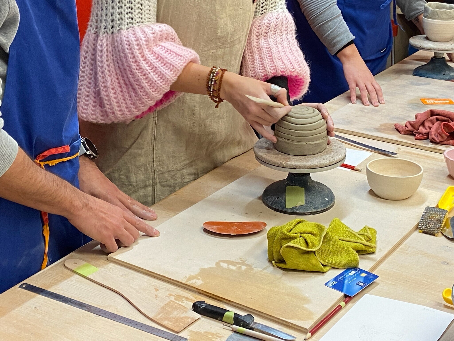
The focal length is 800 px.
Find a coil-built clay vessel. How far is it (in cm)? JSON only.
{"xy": [301, 132], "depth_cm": 191.7}
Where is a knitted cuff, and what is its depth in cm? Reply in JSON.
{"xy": [129, 72], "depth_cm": 196.5}
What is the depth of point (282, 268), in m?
1.721
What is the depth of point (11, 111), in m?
1.704
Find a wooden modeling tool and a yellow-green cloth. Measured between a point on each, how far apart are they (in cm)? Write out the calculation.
Wooden modeling tool: pixel (138, 297), depth ~ 164.0 cm
Yellow-green cloth: pixel (318, 245), depth ~ 172.1 cm
Difference in the image plane ~ 39.3 cm
Depth difference = 172.1 - 164.0 = 8.1 cm
Total distance = sqrt(difference in the image plane**2 + depth difference**2) = sqrt(39.3**2 + 8.1**2) = 40.1 cm
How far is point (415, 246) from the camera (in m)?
1.809
